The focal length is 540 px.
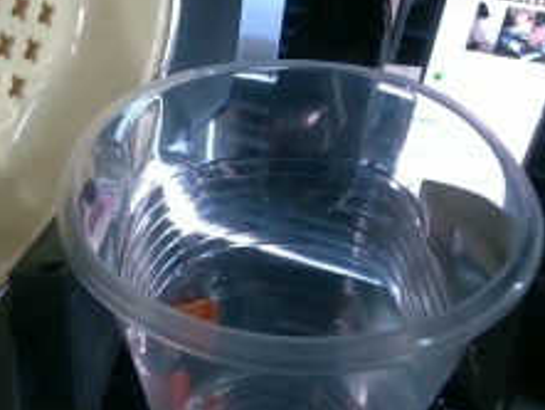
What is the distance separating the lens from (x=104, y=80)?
158 mm

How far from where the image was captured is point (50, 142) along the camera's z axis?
0.149 metres

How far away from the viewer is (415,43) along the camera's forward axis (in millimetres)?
1878

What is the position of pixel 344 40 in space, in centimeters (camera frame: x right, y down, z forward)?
(10.8, -25.2, 83.2)

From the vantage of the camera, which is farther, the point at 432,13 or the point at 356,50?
the point at 432,13

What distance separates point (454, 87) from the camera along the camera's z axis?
68.49 inches

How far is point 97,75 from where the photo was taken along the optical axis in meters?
0.158

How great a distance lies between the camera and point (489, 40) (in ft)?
5.485

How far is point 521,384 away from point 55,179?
120mm

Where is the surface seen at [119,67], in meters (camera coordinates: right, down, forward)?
(-0.047, -0.042, 0.160)

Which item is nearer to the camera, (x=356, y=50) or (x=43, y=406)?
(x=43, y=406)

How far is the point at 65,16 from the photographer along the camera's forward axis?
5.93 inches

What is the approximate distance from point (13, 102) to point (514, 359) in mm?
131

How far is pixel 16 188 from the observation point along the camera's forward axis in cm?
13.7

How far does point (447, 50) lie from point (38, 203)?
1.741m

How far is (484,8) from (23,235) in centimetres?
176.2

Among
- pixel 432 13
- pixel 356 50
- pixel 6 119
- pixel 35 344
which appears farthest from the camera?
pixel 432 13

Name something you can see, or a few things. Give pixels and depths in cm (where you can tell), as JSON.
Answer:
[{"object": "lit screen", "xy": [511, 38], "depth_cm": 165.8}, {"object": "clear plastic cup", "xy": [302, 272]}]
